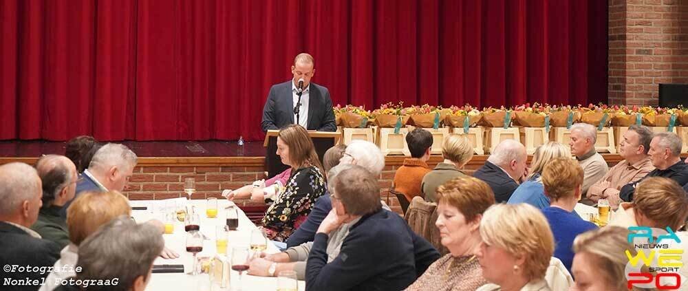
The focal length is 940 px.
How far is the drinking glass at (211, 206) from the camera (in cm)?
566.8
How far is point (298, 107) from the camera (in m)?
8.402
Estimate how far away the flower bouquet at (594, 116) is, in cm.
994.5
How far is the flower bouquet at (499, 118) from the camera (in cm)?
974.2
